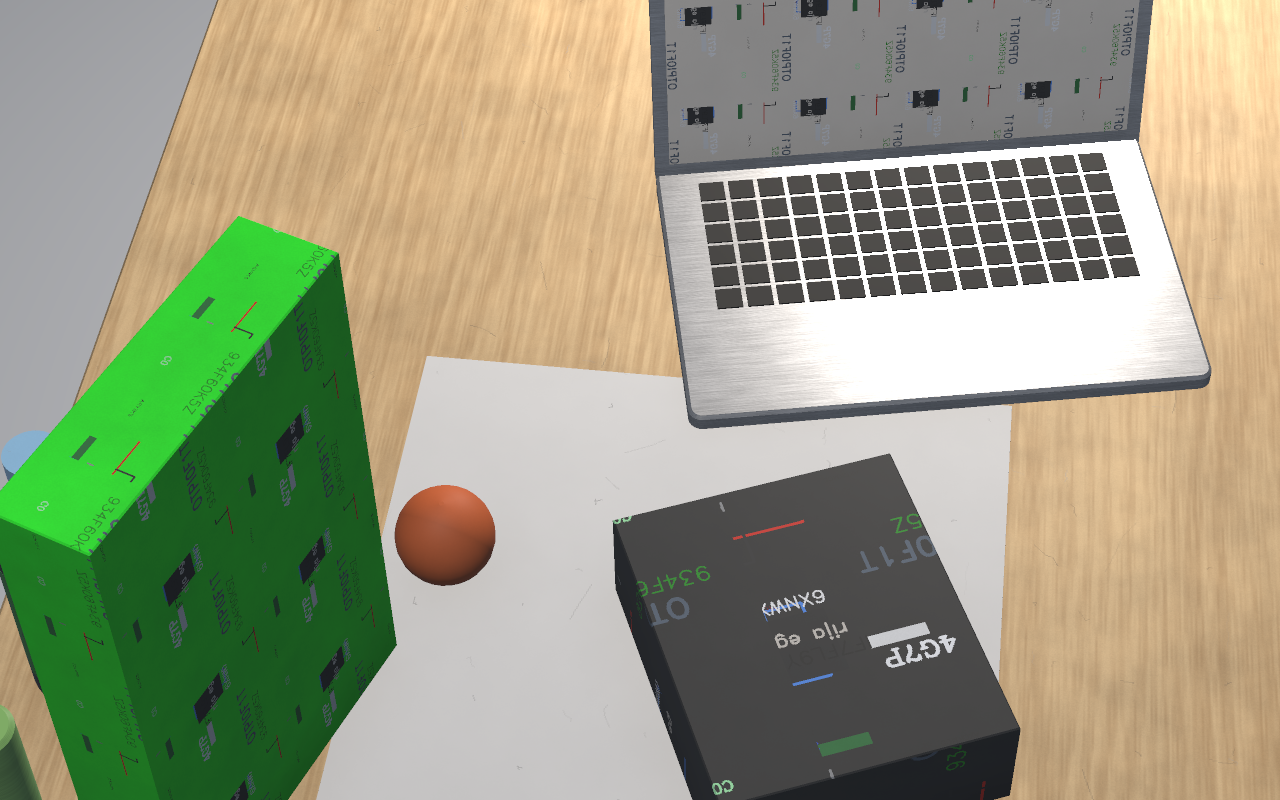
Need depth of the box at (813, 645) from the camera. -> The image puts the box at (813, 645) at a depth of 1.36 m.
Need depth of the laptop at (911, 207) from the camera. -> The image puts the laptop at (911, 207) at a depth of 1.65 m.
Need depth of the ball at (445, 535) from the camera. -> The image puts the ball at (445, 535) at a depth of 1.43 m.
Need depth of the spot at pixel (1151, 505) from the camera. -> The image puts the spot at pixel (1151, 505) at a depth of 1.50 m.
